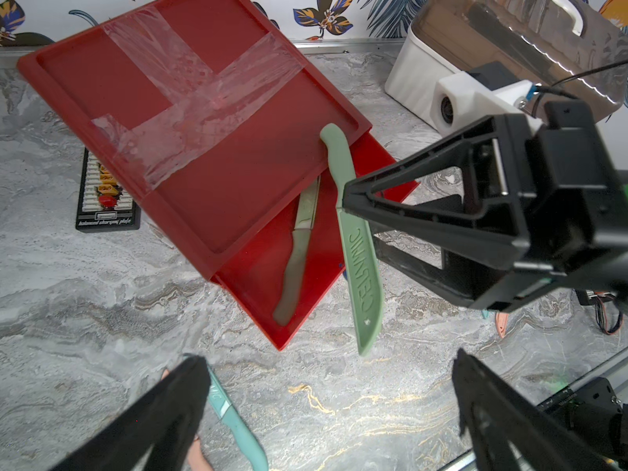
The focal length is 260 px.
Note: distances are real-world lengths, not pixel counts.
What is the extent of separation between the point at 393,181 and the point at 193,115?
0.164m

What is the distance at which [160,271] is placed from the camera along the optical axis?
0.388 metres

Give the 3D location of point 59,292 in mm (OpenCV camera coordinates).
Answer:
(-321, 67, 363)

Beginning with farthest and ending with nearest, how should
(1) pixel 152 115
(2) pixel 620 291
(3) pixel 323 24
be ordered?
(3) pixel 323 24 > (1) pixel 152 115 > (2) pixel 620 291

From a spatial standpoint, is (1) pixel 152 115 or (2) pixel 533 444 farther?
(1) pixel 152 115

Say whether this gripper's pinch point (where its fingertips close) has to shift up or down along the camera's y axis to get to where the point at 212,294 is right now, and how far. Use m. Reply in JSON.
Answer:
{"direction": "down", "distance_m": 0.032}

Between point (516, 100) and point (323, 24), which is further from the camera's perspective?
point (323, 24)

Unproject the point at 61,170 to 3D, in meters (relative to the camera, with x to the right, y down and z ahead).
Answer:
(-0.353, -0.087, 0.396)

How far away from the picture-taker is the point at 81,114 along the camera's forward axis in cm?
19.9

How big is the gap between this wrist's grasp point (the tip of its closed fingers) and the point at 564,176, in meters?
0.126

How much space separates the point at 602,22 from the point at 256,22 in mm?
573

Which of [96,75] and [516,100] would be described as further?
[96,75]

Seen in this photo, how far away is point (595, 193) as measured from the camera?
0.338 feet

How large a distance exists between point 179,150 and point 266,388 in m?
0.310

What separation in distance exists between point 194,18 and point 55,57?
0.108 meters

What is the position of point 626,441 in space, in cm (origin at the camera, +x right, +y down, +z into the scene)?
(43.1, 26.6, 34.4)

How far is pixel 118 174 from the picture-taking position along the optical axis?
193mm

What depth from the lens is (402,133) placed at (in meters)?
0.519

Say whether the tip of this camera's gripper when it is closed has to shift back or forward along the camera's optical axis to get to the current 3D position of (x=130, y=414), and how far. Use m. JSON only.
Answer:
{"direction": "back", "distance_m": 0.025}

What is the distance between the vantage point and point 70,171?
1.304 ft

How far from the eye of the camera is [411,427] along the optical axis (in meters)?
0.394

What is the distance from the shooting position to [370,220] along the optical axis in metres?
0.152

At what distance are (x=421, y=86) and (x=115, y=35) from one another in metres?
0.456

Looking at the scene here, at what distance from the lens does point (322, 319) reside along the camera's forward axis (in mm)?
408

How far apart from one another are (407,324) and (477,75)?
356 mm

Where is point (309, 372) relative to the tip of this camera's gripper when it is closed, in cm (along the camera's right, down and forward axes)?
(-1.2, 13.7, 29.2)

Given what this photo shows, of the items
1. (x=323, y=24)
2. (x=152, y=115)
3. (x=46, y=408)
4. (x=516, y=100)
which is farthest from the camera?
(x=323, y=24)
